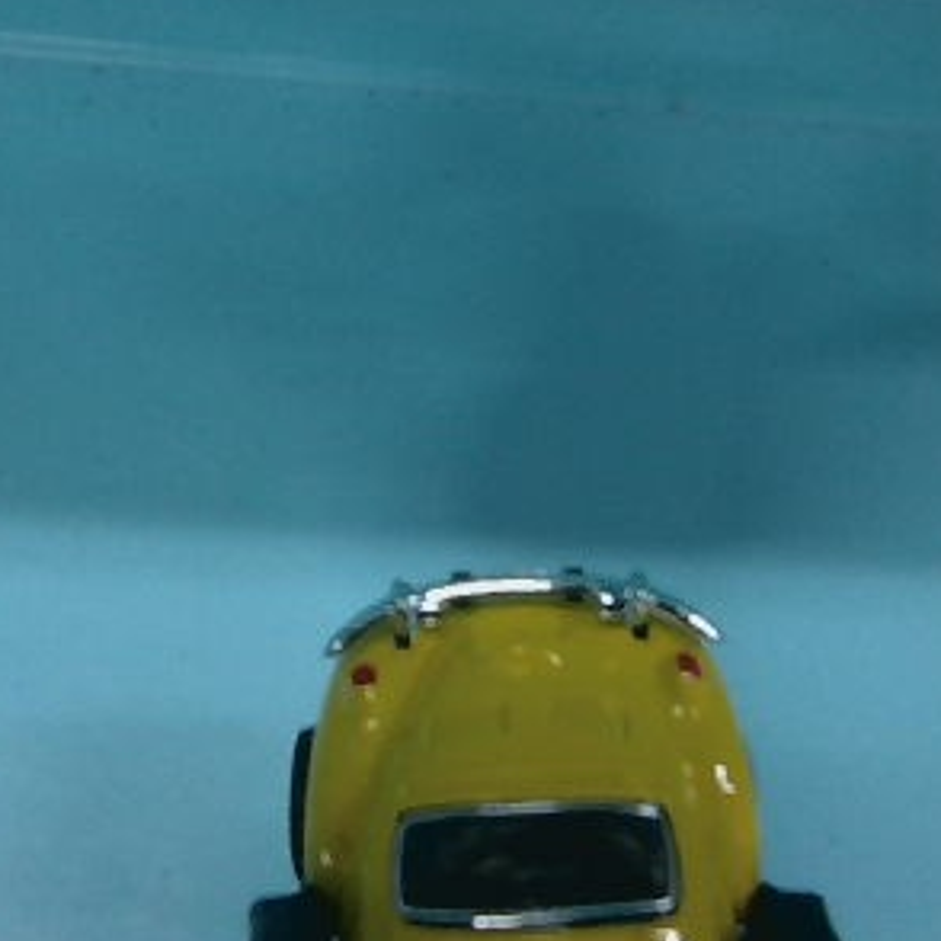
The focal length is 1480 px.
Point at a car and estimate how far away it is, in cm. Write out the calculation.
Pixel: (523, 910)
Opposite edges: (315, 891), (753, 891)
Size in the image = 753 - 315 = 438 px
Actual size ≈ 4.3 cm
Distance from the camera = focal length * actual size / size in the image = 1480 * 4.3 / 438 = 14.5 cm
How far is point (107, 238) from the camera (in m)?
0.187
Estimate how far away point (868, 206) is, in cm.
19.2
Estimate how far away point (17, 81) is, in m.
0.182
